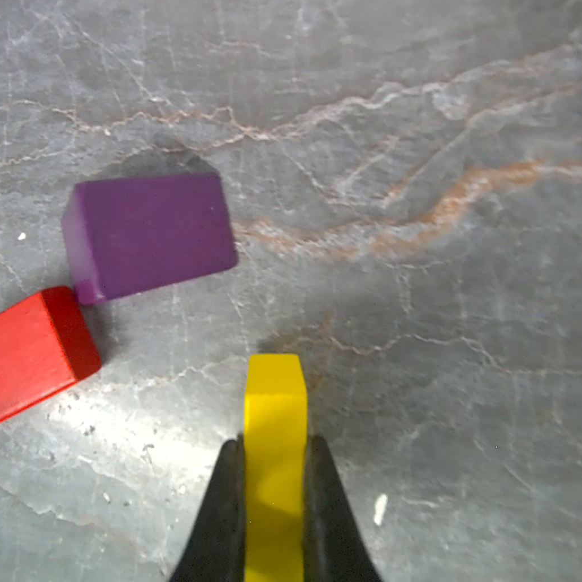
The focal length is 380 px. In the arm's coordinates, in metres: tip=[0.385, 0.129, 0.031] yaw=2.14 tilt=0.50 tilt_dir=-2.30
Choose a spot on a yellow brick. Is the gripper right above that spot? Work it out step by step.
Yellow brick: at (275, 397)
Where the gripper would land: (274, 458)
Offset right in the image ≈ 0.001 m
Offset up in the image ≈ 0.017 m
Image right, in the arm's axes = (cos(yaw), sin(yaw)) = (cos(2.14), sin(2.14)) = (-0.539, 0.842)
Image up, in the arm's axes = (-sin(yaw), cos(yaw)) = (-0.842, -0.539)
Move = offset right × image right + offset up × image up = 0.001 × (-0.539, 0.842) + 0.017 × (-0.842, -0.539) = (-0.015, -0.008) m
Target = tip + move = (0.385, 0.129) + (-0.015, -0.008) = (0.370, 0.121) m
Length of the move = √((-0.015)² + (-0.008)²) = 0.017 m
Lined up (within 0.02 m)? 0.017 < 0.02, so yes
